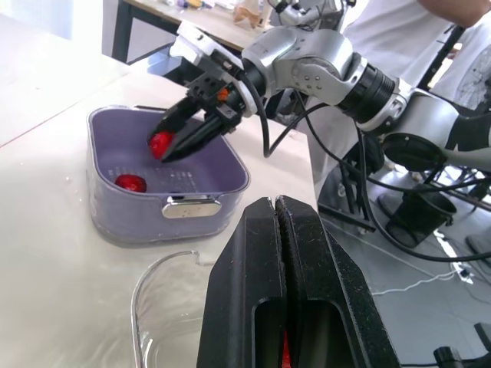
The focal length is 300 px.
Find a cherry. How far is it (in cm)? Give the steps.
Location: (133, 183)
Opposite edges: (116, 179), (145, 185)
Size in pixels = sqrt((145 - 116)^2 + (185 - 179)^2) = 30 px
True size ≈ 2.9 cm
Depth = focal length * true size / size in pixels = 300 * 2.9 / 30 = 29.0 cm
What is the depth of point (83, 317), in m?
0.22
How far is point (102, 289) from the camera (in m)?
0.24
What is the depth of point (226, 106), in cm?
29.5
